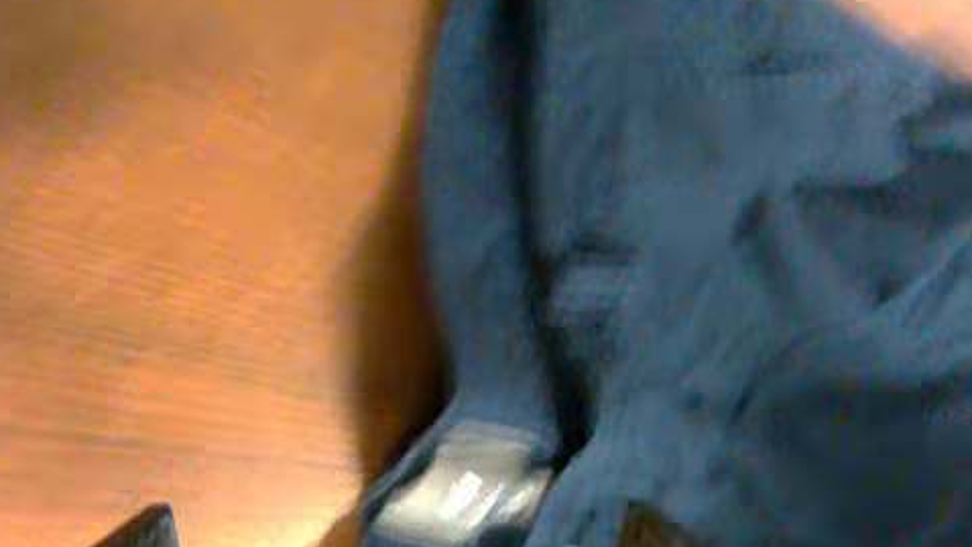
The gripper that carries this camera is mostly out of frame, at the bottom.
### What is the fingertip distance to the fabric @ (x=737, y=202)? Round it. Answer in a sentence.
The gap between the jaw tips and the fabric @ (x=737, y=202) is about 0.20m.

